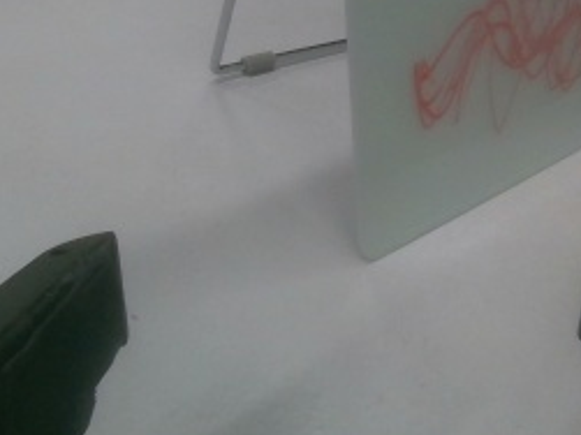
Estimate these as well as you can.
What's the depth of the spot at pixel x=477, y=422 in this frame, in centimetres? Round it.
The camera is 16 centimetres from the spot at pixel x=477, y=422.
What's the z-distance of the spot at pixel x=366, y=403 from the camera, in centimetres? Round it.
I'd estimate 16 centimetres.
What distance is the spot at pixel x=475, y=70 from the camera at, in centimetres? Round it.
The camera is 20 centimetres from the spot at pixel x=475, y=70.
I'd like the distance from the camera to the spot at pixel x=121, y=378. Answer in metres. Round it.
Somewhere near 0.15 metres.
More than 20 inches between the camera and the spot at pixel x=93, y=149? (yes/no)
No.
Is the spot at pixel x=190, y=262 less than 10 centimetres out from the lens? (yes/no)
No.
